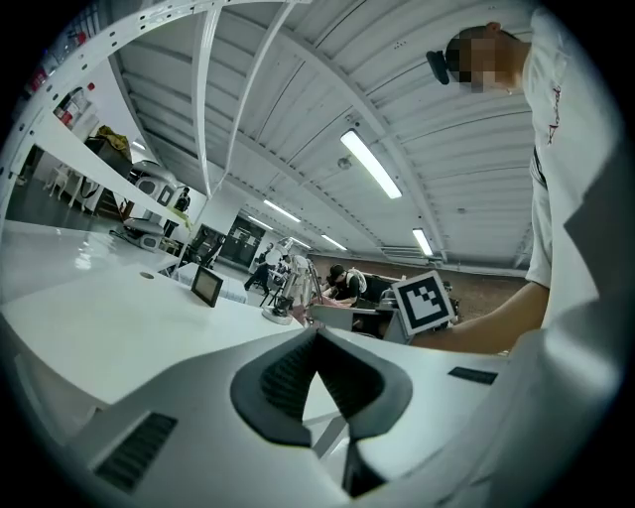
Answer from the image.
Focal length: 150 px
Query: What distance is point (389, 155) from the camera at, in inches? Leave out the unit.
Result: 68
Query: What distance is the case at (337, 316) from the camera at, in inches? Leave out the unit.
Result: 8
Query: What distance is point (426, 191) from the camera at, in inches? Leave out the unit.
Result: 80
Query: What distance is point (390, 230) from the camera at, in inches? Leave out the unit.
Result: 145
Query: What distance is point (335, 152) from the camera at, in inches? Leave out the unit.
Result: 81
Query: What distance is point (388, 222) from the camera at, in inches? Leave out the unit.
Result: 133
